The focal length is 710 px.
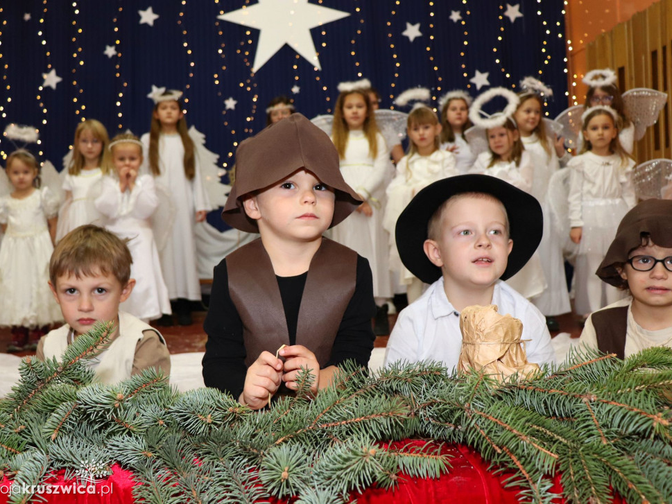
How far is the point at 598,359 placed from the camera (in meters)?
1.05

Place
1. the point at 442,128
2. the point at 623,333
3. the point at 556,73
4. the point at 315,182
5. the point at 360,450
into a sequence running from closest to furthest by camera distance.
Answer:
1. the point at 360,450
2. the point at 315,182
3. the point at 623,333
4. the point at 442,128
5. the point at 556,73

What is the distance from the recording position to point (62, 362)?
1.06 metres

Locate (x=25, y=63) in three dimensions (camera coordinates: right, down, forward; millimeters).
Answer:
(-3600, -2185, 8279)

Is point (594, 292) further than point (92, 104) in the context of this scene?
No

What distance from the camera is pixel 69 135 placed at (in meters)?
8.33

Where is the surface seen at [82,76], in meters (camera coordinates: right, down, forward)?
(-2.96, -2.05, 8.35)

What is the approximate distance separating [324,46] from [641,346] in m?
6.80

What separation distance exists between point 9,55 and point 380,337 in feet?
19.1

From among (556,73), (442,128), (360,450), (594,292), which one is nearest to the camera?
(360,450)

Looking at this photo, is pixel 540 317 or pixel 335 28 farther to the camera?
pixel 335 28

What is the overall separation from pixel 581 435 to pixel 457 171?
5.50m

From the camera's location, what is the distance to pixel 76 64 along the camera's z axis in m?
8.33

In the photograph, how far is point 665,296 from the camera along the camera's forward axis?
2.16 m

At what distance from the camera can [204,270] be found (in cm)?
786

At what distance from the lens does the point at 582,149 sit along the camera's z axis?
5704mm

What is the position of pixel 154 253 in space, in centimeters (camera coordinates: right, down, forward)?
(-143, 1, 564)

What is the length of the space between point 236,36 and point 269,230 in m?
7.04

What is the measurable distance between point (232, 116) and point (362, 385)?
25.1ft

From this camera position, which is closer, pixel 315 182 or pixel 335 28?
pixel 315 182

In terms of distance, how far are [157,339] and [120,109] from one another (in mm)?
6666

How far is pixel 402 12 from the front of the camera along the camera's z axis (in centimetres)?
838

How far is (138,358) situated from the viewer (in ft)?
7.21
